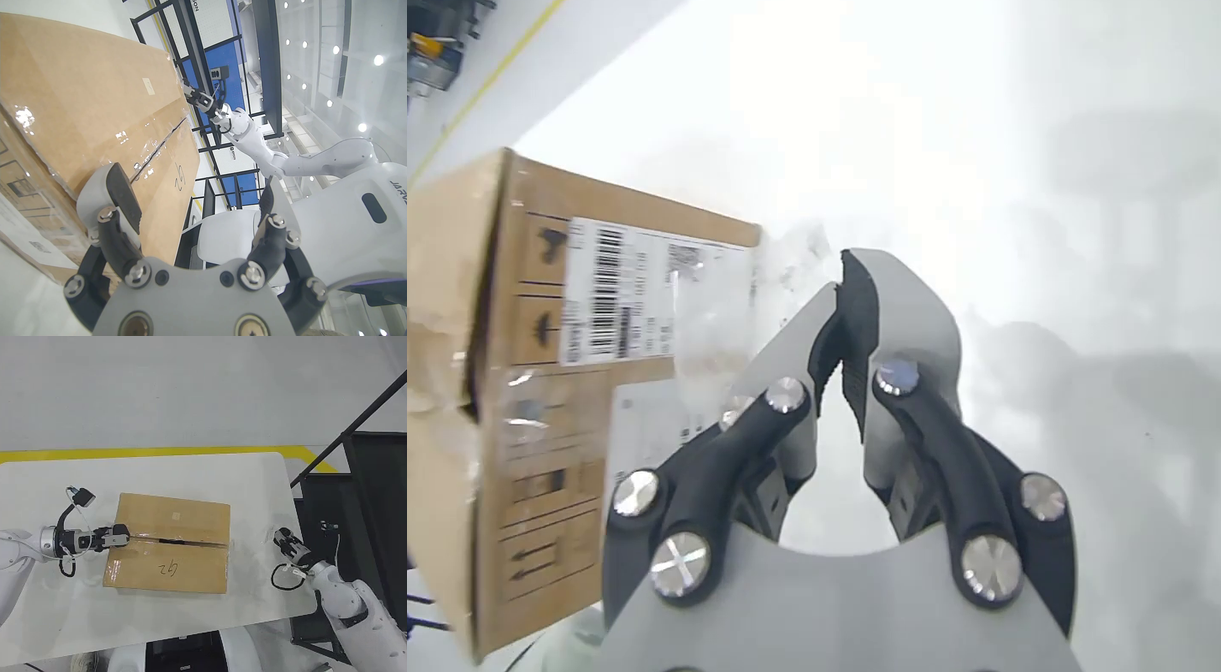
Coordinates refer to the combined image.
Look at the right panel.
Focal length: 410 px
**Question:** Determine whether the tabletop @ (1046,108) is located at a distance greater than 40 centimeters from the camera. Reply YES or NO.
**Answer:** NO

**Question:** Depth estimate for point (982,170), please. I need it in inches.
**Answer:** About 8.3 inches

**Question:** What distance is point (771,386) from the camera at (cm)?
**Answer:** About 8.7 centimeters

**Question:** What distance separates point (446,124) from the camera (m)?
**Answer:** About 3.214 meters

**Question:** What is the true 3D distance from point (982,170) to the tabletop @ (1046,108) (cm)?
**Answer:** About 4.5 centimeters

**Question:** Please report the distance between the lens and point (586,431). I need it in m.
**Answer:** About 0.240 meters

